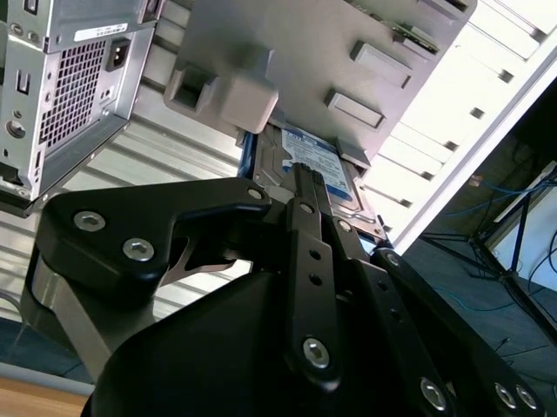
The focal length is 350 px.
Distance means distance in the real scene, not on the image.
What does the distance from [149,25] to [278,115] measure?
0.432 ft

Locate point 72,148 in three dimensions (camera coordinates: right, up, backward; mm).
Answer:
(-153, 43, -255)

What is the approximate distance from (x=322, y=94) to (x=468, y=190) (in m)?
1.229

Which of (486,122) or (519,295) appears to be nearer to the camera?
(486,122)

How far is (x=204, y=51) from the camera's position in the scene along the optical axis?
31.0 centimetres

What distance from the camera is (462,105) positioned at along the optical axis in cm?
34.2

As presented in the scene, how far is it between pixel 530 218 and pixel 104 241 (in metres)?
1.547

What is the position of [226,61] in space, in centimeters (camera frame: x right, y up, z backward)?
(-4.7, 13.3, -31.3)

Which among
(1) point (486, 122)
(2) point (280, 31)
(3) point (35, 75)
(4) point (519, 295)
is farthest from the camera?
(4) point (519, 295)

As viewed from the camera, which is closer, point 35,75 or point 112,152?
point 35,75

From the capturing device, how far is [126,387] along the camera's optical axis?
5.2 centimetres

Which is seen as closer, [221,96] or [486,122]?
[221,96]

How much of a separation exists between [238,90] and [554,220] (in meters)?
1.527

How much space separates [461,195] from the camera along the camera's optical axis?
4.415ft

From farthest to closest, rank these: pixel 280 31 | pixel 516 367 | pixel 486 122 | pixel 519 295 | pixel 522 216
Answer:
1. pixel 516 367
2. pixel 522 216
3. pixel 519 295
4. pixel 486 122
5. pixel 280 31

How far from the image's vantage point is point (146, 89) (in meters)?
0.331

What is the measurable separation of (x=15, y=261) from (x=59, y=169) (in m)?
0.302

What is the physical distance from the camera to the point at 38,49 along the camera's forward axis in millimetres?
154

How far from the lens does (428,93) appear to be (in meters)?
0.334

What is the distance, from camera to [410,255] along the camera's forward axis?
1.492 metres

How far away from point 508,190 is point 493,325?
866mm

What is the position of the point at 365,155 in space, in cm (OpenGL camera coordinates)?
(9.3, 5.4, -36.2)

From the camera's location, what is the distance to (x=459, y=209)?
137.7 cm
